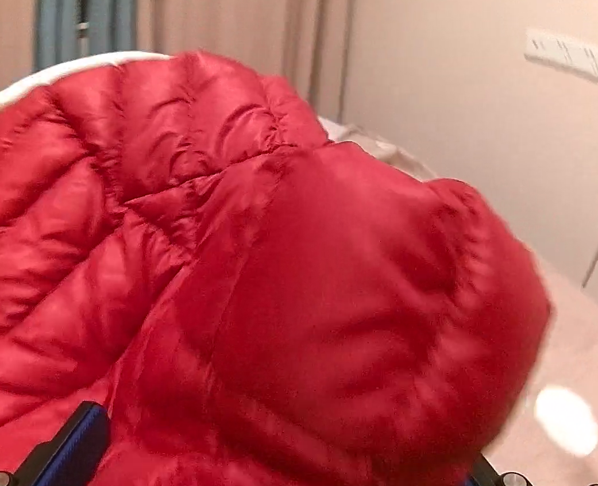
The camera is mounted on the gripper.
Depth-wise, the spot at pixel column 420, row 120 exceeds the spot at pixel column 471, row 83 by 23.6 centimeters.
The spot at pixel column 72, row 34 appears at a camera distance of 95.7 centimeters.
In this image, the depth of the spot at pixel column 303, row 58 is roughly 139.3 centimeters.
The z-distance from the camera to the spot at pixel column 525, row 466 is 15.3 centimeters.
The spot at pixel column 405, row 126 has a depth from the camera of 123.1 centimeters.
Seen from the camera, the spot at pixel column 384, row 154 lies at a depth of 67.8 centimeters.
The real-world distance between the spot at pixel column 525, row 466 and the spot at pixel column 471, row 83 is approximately 107.4 centimeters.
